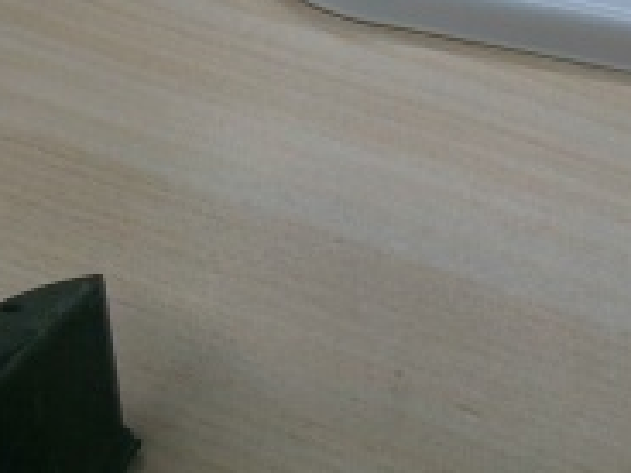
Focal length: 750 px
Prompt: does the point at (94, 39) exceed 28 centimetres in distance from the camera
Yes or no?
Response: no

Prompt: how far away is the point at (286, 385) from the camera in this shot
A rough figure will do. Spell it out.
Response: ten centimetres

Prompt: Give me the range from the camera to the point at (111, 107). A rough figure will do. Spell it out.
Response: thirteen centimetres

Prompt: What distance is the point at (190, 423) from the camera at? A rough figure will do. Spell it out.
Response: ten centimetres

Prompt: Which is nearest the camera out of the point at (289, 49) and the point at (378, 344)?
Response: the point at (378, 344)

